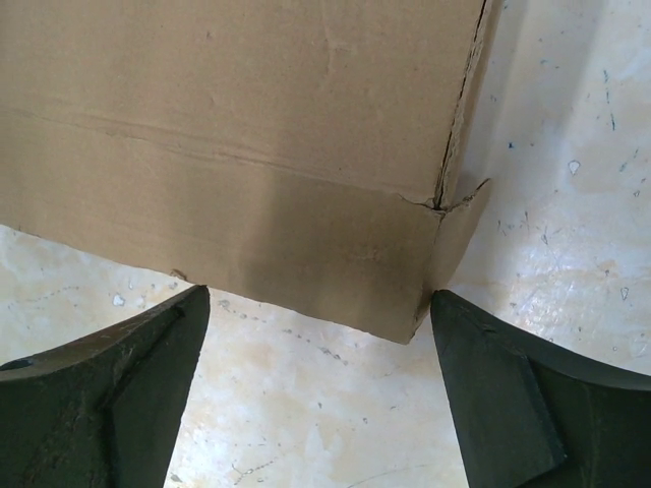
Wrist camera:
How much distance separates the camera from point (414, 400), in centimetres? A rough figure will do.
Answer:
About 20cm
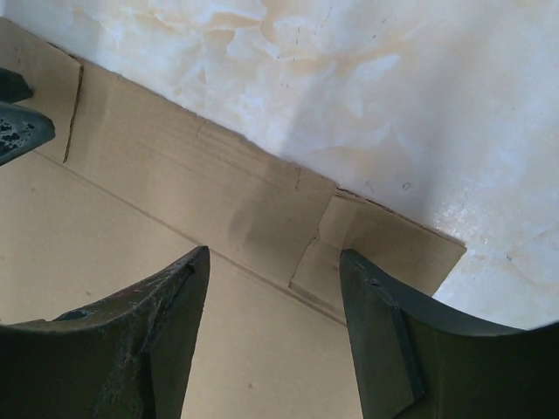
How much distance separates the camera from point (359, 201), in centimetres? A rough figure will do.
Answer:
About 15cm
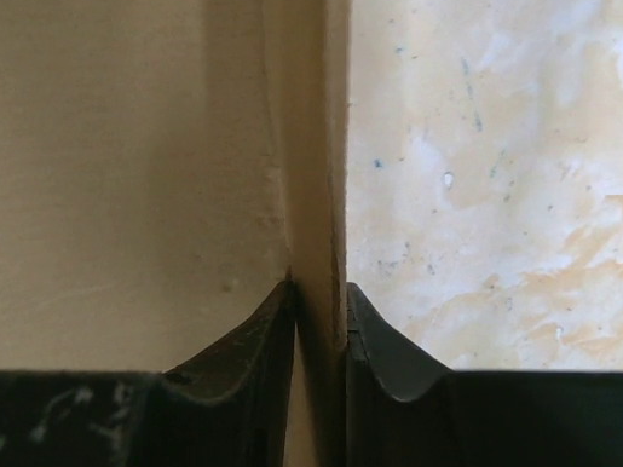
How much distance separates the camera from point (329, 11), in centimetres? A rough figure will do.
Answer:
About 14cm
